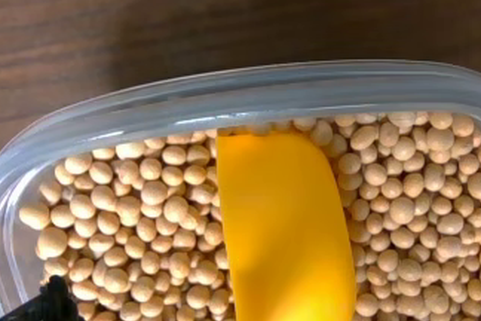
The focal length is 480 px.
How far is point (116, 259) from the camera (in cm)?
13.9
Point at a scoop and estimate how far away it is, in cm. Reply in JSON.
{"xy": [282, 210], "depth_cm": 13.0}
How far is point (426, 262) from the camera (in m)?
0.148
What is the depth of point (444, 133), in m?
0.135
